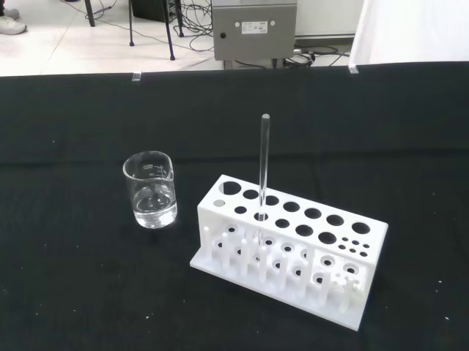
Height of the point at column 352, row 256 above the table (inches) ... 3.5
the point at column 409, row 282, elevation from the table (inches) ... 0.0
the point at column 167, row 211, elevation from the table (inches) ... 1.1
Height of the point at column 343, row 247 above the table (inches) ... 3.4
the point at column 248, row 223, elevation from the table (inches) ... 3.3
